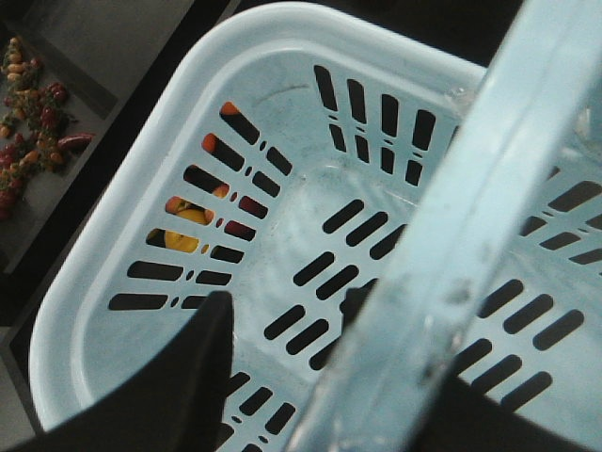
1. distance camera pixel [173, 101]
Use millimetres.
200 millimetres
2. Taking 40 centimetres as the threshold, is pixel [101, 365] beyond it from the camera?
nope
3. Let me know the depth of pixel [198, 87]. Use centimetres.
20.4 centimetres
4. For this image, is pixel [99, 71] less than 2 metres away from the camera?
yep
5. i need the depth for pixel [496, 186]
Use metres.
0.079 metres
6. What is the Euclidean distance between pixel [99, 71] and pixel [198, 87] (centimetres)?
97.0 centimetres
